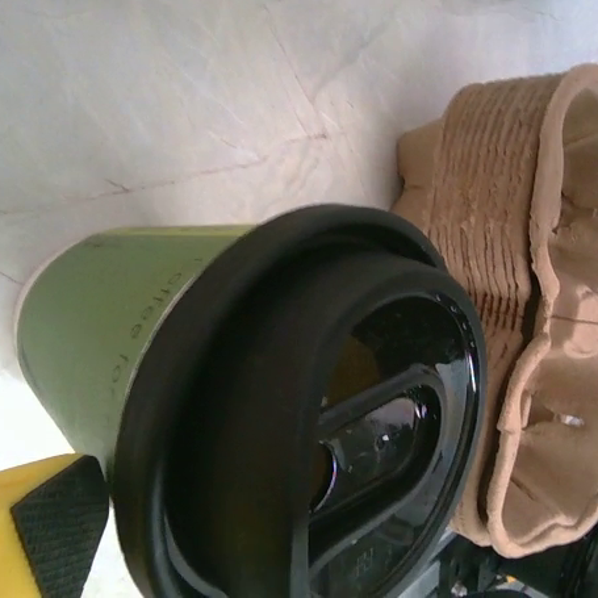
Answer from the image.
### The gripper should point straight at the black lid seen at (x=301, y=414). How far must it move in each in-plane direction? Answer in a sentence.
Move 8mm left and 23mm up to align with the black lid seen at (x=301, y=414).

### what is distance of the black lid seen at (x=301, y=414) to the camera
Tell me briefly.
About 74mm from the camera.

